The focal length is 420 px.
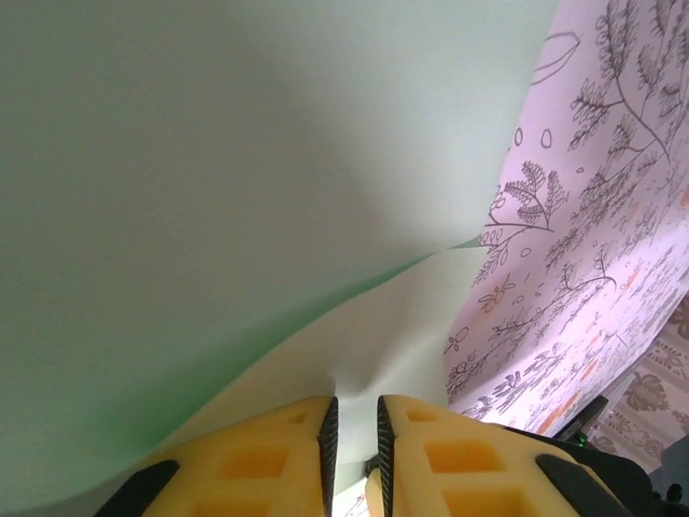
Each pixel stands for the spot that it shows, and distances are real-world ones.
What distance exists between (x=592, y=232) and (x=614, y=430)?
676mm

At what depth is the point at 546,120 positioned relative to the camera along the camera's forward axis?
0.093 meters

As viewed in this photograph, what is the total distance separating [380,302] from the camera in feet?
0.275

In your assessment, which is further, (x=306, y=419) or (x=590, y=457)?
(x=590, y=457)

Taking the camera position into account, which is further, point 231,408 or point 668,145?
point 668,145

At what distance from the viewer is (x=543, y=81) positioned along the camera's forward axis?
8.5 cm

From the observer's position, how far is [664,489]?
116 millimetres

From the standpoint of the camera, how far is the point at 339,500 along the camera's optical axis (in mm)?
124

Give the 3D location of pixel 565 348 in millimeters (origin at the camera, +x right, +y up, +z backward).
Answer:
(118, -49, -227)

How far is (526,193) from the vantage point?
10.5cm

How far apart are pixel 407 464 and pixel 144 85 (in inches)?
2.34

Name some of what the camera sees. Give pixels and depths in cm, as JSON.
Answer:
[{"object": "paper sheet", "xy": [215, 162], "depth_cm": 4.8}]

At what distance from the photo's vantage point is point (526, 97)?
0.084 metres

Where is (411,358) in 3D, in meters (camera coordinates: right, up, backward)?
(0.016, -0.025, -0.104)

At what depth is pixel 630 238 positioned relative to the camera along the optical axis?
197 mm

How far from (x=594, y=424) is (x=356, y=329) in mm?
524

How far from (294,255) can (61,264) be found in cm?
3.0

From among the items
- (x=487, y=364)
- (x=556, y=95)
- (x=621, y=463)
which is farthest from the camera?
(x=487, y=364)
